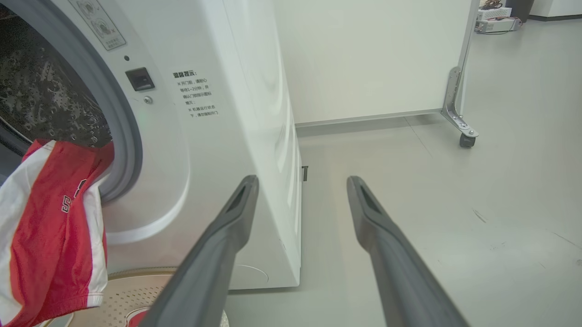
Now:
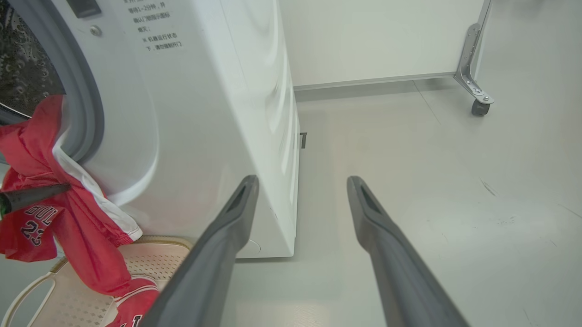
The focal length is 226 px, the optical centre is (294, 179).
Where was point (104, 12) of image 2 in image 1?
[157, 87]
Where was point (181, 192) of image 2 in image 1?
[202, 225]
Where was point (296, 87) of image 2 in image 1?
[297, 124]
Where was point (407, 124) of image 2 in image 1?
[400, 156]
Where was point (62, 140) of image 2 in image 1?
[101, 182]
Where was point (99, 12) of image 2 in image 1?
[153, 87]
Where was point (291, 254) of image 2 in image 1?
[297, 283]
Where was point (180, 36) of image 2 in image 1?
[217, 107]
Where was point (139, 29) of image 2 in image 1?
[187, 102]
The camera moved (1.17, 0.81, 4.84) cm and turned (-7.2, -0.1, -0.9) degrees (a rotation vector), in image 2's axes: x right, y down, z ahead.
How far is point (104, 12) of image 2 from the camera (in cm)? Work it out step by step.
Match in image 1: (157, 87)
Lens distortion: too large to triangulate
Estimated depth ≈ 17.4 cm
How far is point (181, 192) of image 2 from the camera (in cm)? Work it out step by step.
Match in image 1: (202, 225)
Lens distortion: small
Without the rotation = (202, 225) rotated by (7.2, 0.1, 0.9) degrees = (204, 195)
Shift in x = 204 - 181 = 23 px
Pixels from centre = 204 - 294 = -90 px
Depth = (focal length × move right - pixels from centre × move ahead) / shift = (226 × 1.17 - (-90) × 4.84) / 23 = (264.42 - (-435.6)) / 23 = 700.02 / 23 = 30.4 cm
